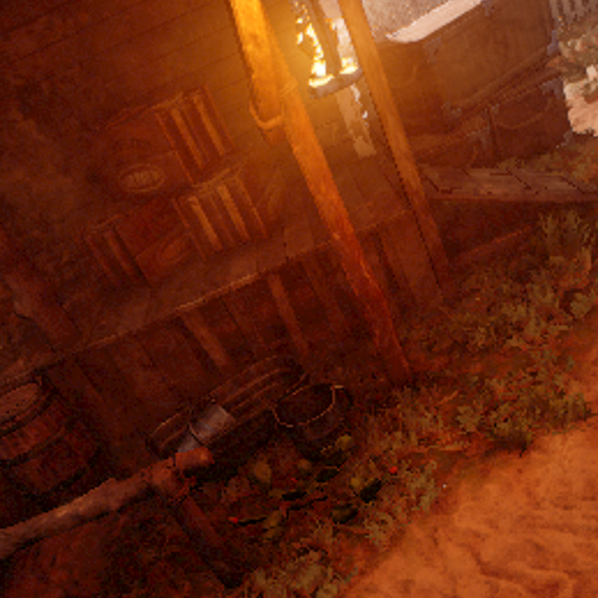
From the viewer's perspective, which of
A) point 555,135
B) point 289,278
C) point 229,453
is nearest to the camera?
point 229,453

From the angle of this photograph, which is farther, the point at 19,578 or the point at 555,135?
the point at 555,135

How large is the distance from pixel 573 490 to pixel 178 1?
18.0 feet

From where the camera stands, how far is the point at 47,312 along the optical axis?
6220mm

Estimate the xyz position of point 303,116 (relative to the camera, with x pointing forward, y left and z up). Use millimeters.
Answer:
(4722, -56, 1030)

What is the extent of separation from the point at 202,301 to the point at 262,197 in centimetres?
121

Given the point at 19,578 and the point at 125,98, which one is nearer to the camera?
the point at 19,578

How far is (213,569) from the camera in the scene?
170 inches

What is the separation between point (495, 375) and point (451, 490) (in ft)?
3.89

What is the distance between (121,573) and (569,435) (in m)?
3.02

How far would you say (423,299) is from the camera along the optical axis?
628 centimetres

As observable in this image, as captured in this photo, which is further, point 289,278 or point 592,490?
point 289,278

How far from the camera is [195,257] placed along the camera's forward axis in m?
7.10

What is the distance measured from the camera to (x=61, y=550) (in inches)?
221

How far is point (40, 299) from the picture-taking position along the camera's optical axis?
6.19 metres

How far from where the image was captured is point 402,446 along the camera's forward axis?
15.8 ft

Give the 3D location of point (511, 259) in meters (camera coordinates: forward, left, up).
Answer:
(6.59, -1.90, 0.32)

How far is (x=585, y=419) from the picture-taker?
4.33 meters

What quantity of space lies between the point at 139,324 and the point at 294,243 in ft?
4.60

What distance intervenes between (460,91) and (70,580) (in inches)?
237

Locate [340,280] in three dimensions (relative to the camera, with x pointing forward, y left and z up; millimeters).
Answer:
(6157, -360, 110)

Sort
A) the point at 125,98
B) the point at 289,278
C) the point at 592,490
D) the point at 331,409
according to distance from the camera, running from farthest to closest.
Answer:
1. the point at 125,98
2. the point at 289,278
3. the point at 331,409
4. the point at 592,490

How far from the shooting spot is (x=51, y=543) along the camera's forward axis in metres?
5.76
